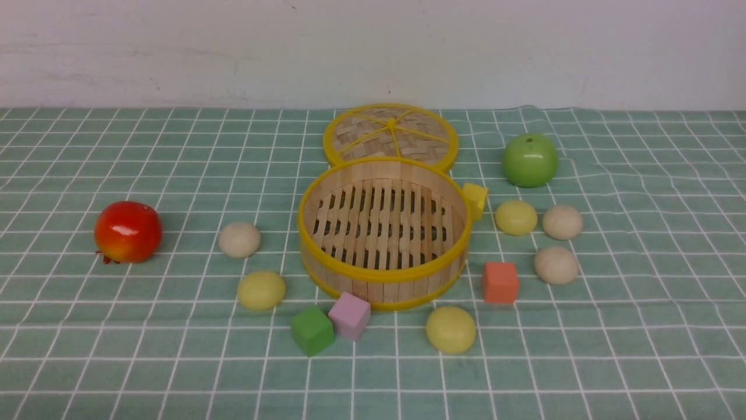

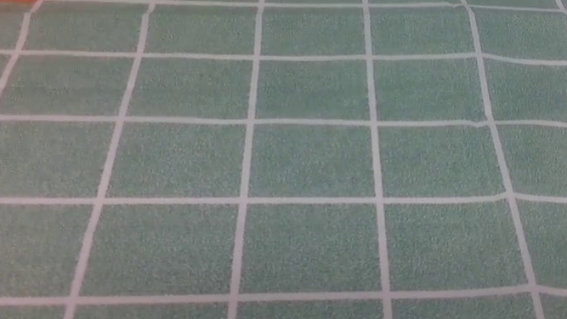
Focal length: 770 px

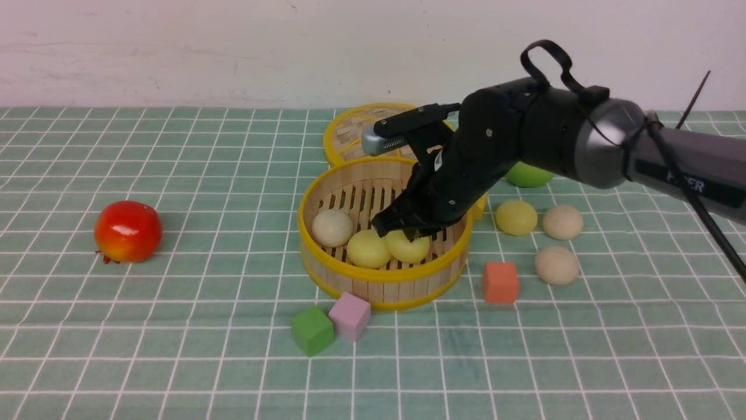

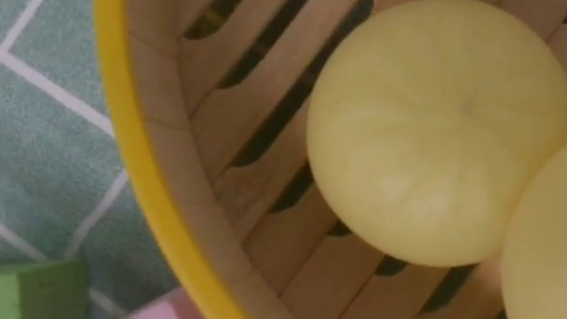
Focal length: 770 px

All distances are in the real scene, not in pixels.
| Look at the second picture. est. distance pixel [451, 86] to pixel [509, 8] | 7 cm. |
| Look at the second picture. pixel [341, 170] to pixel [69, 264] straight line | 10 cm. |
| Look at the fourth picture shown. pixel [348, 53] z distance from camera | 15 cm. |
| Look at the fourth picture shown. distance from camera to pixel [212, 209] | 17 cm. |
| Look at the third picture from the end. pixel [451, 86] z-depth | 31 cm. |
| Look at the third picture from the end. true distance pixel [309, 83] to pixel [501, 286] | 12 cm. |
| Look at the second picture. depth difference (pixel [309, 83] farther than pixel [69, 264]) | 6 cm. |
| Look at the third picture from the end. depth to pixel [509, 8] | 35 cm. |
